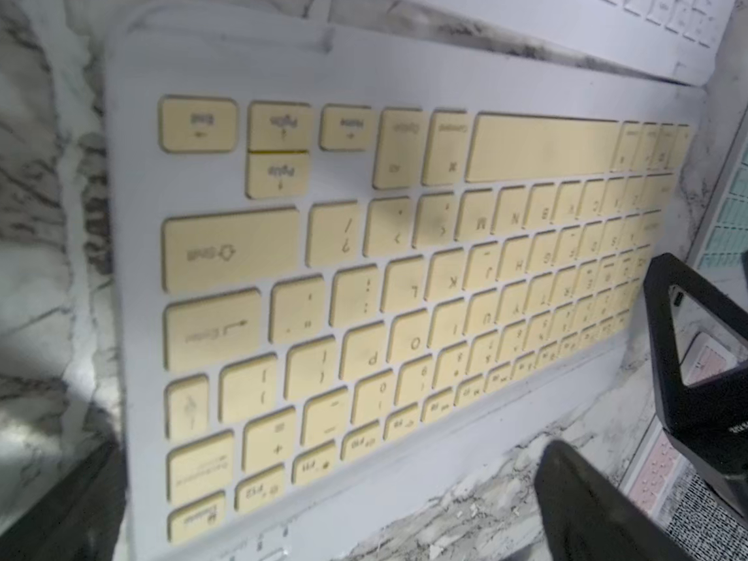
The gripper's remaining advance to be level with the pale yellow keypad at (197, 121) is 0.6 inches.
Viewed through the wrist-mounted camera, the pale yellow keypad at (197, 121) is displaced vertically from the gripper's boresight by 2.6 inches up.
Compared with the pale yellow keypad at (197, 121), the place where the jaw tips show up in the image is lower.
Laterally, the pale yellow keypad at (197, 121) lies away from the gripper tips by 0.9 inches left.
